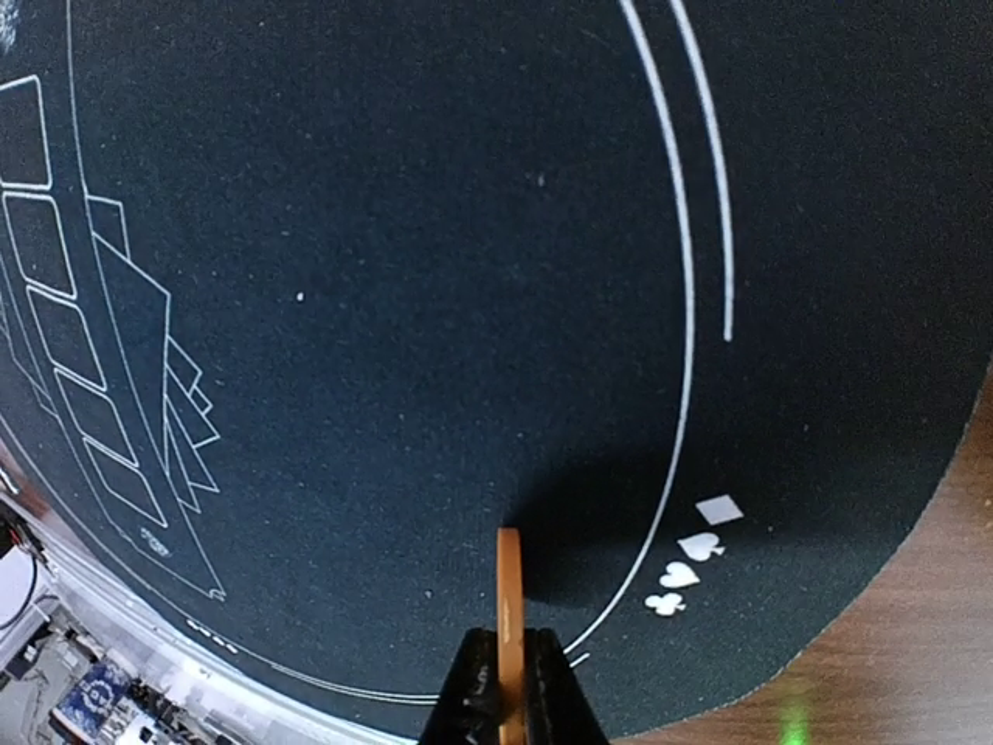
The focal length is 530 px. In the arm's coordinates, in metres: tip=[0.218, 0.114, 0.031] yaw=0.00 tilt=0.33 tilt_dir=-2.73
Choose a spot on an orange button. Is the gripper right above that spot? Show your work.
Orange button: at (508, 598)
Spot straight below the gripper: (543, 560)
Offset right in the image ≈ -0.003 m
Offset up in the image ≈ 0.010 m, ignoring height (the point only appears below the landing spot because of the viewpoint)
Image right, in the arm's axes = (cos(yaw), sin(yaw)) = (cos(0.00), sin(0.00)) = (1.000, 0.000)
Image up, in the arm's axes = (-sin(yaw), cos(yaw)) = (0.000, 1.000)
Move = offset right · image right + offset up · image up = -0.003 · (1.000, 0.000) + 0.010 · (0.000, 1.000) = (-0.003, 0.010) m
New position = tip + move = (0.218, 0.114) + (-0.003, 0.010) = (0.215, 0.124) m
Length of the move = √((-0.003)² + 0.010²) = 0.010 m
Lined up (within 0.02 m)? 0.010 < 0.02, so yes
